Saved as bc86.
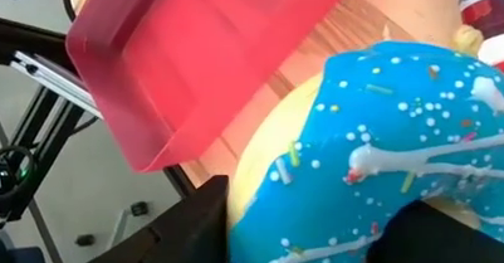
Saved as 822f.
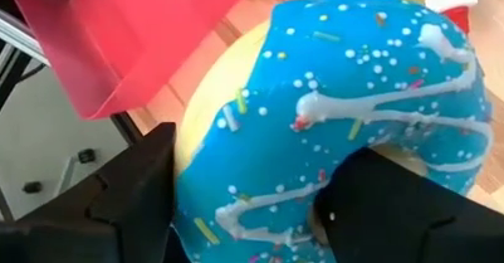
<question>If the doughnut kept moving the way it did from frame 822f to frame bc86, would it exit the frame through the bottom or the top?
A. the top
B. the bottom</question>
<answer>B</answer>
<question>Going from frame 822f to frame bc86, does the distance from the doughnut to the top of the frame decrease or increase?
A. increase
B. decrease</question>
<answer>A</answer>
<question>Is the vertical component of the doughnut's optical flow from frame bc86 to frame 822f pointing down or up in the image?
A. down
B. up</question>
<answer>B</answer>
